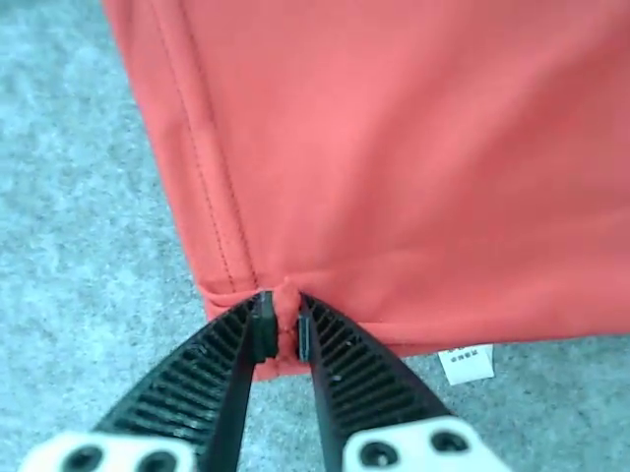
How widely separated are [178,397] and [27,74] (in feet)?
0.33

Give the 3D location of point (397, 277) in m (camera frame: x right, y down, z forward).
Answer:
(0.027, 0.013, 0.132)

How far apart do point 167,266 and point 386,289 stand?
67 mm

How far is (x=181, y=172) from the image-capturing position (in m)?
0.13

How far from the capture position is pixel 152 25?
121 millimetres

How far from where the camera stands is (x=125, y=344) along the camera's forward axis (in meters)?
0.14

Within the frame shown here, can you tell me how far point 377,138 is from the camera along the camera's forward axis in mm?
123

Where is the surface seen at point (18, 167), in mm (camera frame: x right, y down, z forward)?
(-84, -19, 132)

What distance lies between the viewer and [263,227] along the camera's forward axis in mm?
131

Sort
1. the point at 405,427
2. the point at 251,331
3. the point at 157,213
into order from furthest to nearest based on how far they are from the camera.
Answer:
1. the point at 157,213
2. the point at 251,331
3. the point at 405,427

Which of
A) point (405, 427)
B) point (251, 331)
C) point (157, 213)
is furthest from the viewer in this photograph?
point (157, 213)

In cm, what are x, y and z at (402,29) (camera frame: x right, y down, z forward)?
(2.6, -5.4, 11.9)

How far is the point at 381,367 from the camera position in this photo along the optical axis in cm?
9.5

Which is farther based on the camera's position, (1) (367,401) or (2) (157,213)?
(2) (157,213)

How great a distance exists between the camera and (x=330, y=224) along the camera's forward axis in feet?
0.42

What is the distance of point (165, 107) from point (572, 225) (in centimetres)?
11.8

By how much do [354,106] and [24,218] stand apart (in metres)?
0.10

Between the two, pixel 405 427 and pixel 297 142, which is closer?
pixel 405 427

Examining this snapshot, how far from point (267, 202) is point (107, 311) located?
2.45 inches

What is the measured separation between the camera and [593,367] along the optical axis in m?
0.14

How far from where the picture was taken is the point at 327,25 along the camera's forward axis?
121mm

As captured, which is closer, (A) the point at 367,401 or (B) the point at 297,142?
(A) the point at 367,401

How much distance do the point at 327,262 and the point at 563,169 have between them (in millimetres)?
71
